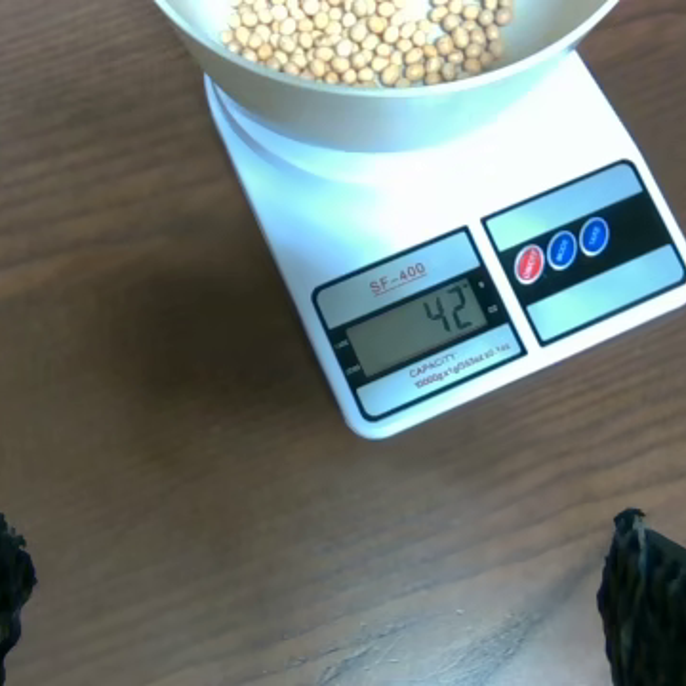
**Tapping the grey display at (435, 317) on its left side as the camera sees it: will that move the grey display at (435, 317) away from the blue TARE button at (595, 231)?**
no

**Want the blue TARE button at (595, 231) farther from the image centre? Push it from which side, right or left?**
left

